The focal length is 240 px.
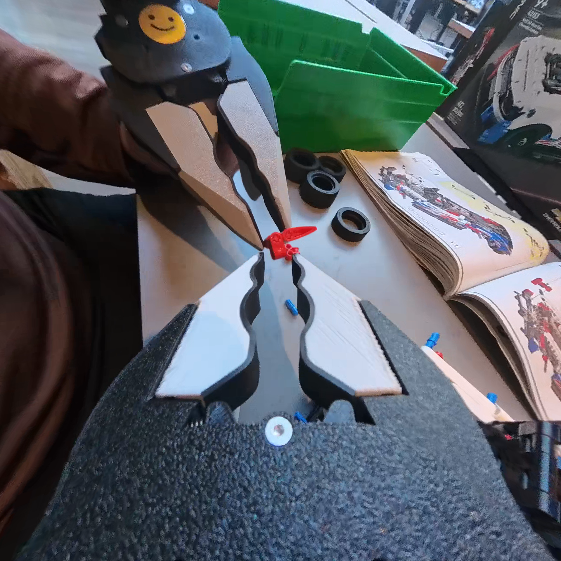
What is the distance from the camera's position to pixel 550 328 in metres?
0.233

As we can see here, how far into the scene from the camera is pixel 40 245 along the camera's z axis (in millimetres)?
204

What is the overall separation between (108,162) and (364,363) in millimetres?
271

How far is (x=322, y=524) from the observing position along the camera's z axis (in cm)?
4.0

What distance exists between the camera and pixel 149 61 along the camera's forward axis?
5.31 inches

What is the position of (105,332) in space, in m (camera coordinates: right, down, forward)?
(-0.178, 0.052, 0.239)

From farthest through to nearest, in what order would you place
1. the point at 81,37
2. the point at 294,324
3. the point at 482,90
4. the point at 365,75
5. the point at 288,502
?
the point at 81,37 → the point at 482,90 → the point at 365,75 → the point at 294,324 → the point at 288,502

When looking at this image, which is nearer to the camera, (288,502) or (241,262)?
(288,502)

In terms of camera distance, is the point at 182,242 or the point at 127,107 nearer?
the point at 127,107

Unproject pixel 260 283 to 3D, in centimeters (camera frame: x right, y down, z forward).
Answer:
(-1.1, 0.2, 13.3)

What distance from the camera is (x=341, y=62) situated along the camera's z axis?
1.426 feet

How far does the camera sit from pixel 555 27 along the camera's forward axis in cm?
39.3

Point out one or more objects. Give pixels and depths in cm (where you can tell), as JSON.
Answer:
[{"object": "green bin", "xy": [349, 91], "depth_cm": 27.7}, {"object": "open instruction book", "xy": [440, 218], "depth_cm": 29.1}, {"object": "small blue pin", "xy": [291, 307]}, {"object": "set box", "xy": [516, 91], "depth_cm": 44.6}]

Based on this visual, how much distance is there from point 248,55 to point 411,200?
0.835ft

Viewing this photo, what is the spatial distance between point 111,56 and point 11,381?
0.682 ft

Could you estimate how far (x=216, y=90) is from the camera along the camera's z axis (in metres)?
0.154

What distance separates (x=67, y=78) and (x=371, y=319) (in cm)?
29.5

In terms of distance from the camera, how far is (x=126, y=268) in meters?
0.292
